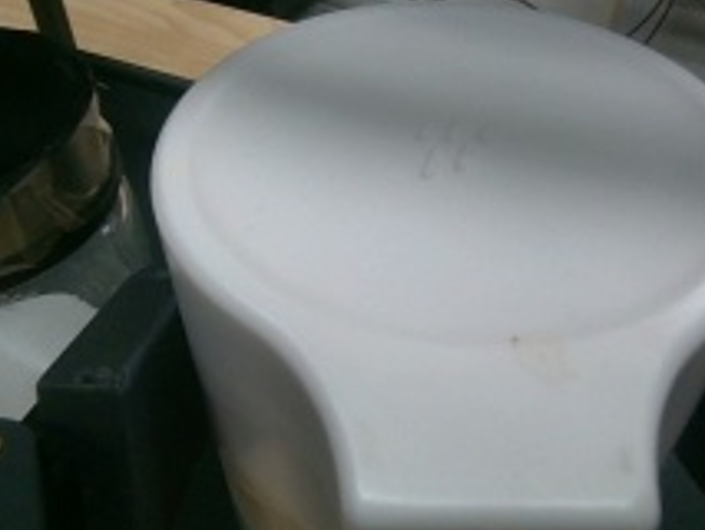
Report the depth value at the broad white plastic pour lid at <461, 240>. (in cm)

5.2cm

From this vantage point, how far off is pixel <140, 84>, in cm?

30.1cm

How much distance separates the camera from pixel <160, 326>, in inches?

2.9in

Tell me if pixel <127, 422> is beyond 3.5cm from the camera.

Yep

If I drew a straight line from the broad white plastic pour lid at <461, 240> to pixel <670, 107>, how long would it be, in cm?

2.6cm

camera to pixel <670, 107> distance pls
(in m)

0.063m

